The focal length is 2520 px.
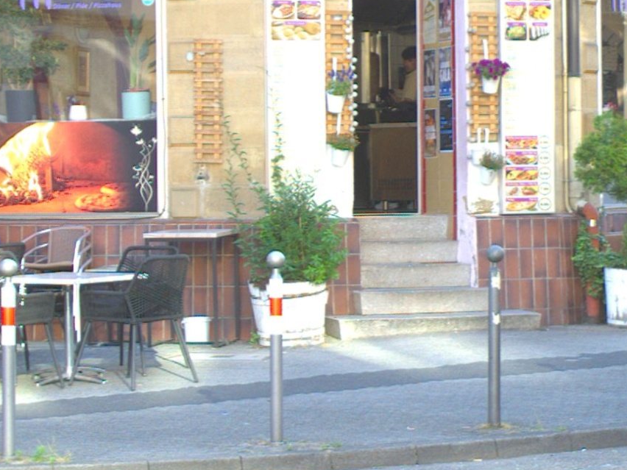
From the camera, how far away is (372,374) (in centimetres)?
1764

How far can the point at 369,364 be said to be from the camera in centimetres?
1826

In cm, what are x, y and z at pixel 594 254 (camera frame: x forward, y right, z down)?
(2108, 235, 16)

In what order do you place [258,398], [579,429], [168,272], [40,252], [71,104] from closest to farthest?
1. [579,429]
2. [258,398]
3. [40,252]
4. [168,272]
5. [71,104]

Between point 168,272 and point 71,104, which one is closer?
point 168,272

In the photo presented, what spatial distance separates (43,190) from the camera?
21.0m

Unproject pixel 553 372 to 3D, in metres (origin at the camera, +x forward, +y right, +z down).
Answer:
(17.80, 1.70, 0.97)

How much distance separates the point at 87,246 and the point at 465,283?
3.11 meters

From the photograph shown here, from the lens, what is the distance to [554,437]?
14211 millimetres

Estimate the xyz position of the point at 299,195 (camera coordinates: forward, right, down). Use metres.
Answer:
(20.11, -0.11, -0.31)

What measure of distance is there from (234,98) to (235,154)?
0.46 meters

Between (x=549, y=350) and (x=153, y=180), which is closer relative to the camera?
(x=549, y=350)

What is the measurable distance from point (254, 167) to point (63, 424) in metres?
5.49

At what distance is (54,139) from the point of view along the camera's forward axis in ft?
68.8

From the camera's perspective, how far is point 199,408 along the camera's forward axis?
15953mm

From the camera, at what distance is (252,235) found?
65.4 ft

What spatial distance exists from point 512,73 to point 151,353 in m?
3.79

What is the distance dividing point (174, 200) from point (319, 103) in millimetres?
1475

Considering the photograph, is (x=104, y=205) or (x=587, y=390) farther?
(x=104, y=205)

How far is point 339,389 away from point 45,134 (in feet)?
17.0

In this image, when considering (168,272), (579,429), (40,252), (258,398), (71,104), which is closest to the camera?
(579,429)

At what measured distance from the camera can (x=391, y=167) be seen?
81.9 ft

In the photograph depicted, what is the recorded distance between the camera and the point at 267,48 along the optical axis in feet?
66.6
